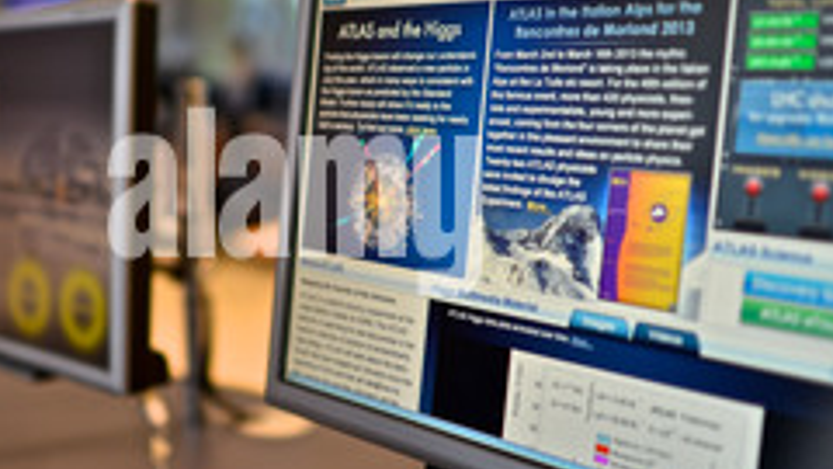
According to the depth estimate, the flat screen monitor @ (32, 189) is one thousand five millimetres from the camera.
